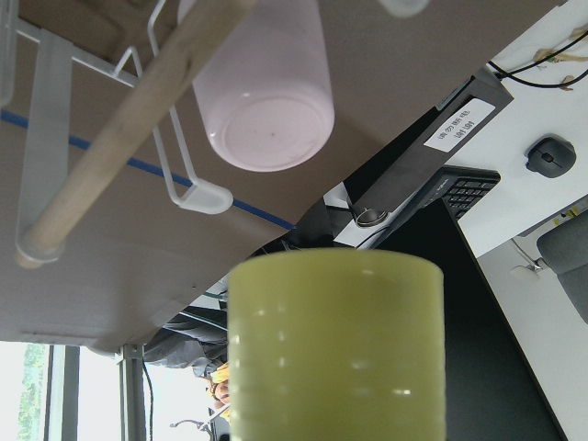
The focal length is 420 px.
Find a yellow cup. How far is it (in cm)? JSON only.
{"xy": [337, 348], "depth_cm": 10.9}
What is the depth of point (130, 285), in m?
0.556
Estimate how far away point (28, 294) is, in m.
0.515
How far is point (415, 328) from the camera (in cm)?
11.8
